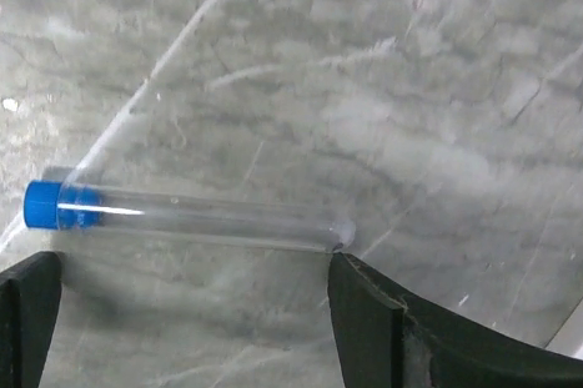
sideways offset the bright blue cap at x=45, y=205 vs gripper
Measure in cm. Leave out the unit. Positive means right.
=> -3.8
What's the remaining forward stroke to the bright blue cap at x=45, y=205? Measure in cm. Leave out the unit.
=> 0.7
